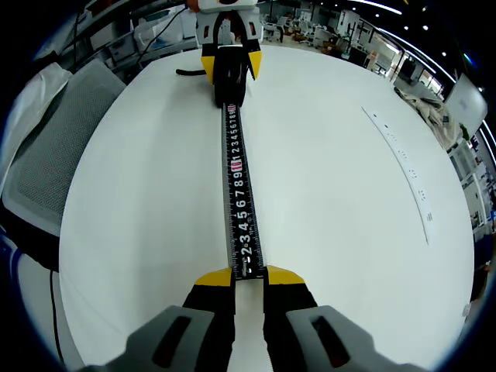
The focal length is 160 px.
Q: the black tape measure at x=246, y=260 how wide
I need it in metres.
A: approx. 0.022 metres
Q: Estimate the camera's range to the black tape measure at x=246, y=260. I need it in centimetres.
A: approx. 11.6 centimetres
